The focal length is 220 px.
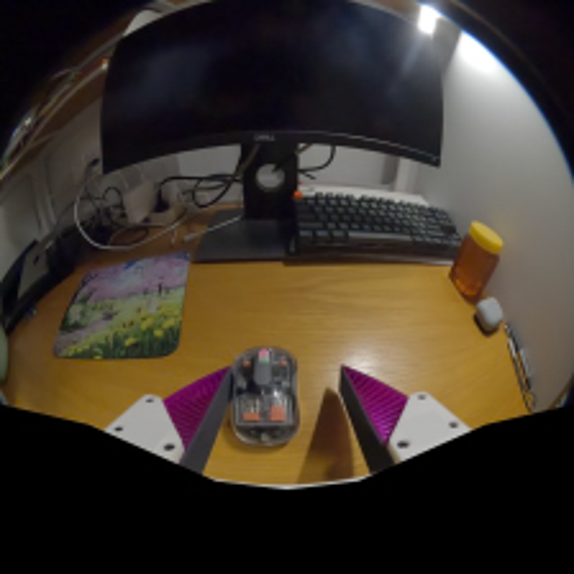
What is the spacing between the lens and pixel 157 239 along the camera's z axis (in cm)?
40.9

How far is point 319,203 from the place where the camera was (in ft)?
1.197

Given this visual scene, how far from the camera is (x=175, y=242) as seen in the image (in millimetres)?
398

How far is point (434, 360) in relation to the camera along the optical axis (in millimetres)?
218

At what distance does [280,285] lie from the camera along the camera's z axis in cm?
31.1

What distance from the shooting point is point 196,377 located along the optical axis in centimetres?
20.4

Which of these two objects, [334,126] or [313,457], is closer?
[313,457]

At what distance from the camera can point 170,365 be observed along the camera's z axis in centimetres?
21.3

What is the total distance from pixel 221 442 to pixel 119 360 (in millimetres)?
164

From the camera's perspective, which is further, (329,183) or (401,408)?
(329,183)

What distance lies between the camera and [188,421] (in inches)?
3.35

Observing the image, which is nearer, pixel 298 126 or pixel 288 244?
pixel 298 126

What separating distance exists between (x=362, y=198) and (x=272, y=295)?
0.837ft

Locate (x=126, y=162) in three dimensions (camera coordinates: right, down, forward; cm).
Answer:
(-24.8, -19.1, 23.5)

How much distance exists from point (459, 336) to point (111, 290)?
548mm

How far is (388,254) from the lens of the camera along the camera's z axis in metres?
0.350

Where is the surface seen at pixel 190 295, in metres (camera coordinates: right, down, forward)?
(-0.135, 0.014, 0.293)

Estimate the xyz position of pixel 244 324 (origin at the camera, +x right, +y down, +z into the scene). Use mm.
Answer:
(-51, 45, 261)

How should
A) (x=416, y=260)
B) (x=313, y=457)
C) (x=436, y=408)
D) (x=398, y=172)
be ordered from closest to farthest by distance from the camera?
(x=436, y=408)
(x=313, y=457)
(x=416, y=260)
(x=398, y=172)

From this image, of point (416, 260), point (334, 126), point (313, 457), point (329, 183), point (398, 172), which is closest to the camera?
point (313, 457)

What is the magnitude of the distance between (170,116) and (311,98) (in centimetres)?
19.5

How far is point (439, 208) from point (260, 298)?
1.475ft

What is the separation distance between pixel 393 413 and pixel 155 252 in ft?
1.430
